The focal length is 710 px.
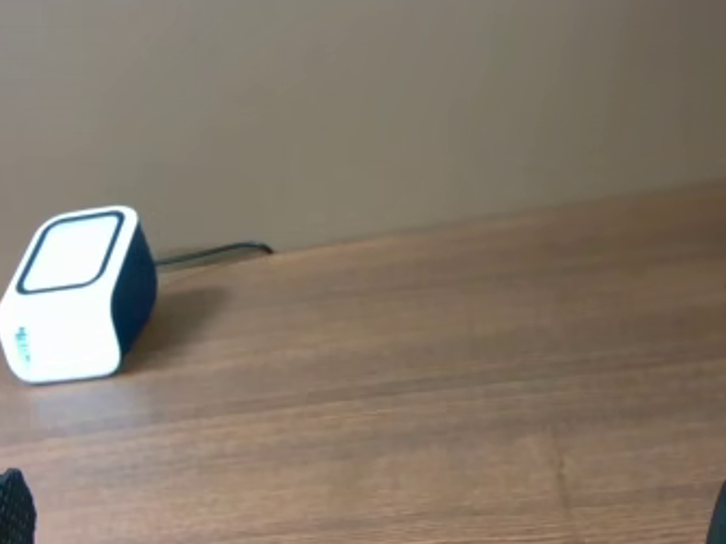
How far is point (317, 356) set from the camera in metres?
0.480

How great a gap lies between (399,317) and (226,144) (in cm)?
22.5

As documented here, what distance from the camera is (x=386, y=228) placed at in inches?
25.15

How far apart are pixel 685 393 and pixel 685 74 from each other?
307mm

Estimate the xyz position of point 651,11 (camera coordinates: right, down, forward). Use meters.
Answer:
(0.227, -0.204, 0.542)

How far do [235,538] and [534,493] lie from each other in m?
0.147

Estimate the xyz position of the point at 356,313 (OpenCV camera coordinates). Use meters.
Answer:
(-0.005, 0.030, 0.524)

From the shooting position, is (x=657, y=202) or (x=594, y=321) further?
(x=657, y=202)

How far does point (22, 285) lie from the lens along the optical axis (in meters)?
0.519

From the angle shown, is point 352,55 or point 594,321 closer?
point 594,321

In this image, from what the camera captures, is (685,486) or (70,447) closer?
(685,486)

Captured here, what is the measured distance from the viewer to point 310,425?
1.364 ft

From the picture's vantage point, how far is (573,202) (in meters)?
0.621

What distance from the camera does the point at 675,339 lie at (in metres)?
0.420

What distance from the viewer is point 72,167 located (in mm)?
620

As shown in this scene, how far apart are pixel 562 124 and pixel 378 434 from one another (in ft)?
1.079

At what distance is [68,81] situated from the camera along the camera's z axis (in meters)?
0.582

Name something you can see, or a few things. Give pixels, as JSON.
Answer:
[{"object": "thin dark cord", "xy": [252, 245]}]
